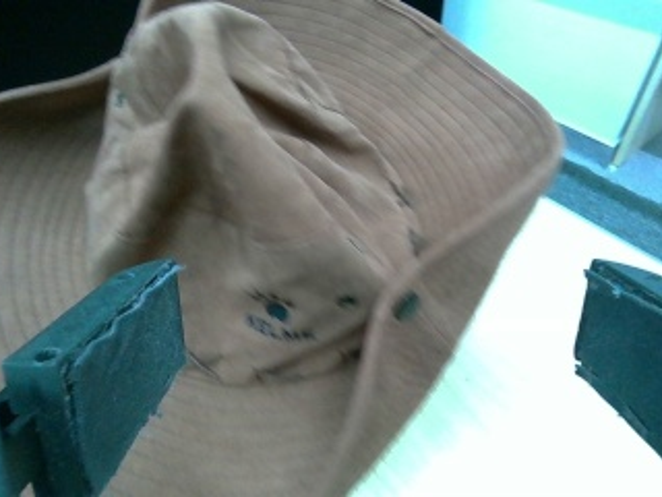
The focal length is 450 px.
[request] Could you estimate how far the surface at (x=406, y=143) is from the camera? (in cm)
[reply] 31.2 centimetres
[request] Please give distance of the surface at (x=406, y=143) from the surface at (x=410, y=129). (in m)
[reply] 0.011 metres
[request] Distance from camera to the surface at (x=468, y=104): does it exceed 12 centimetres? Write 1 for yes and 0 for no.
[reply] 1
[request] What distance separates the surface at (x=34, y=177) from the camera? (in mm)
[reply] 291 millimetres
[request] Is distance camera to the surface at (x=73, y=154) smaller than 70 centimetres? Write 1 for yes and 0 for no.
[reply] 1
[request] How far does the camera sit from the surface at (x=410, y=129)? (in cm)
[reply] 31.4 centimetres
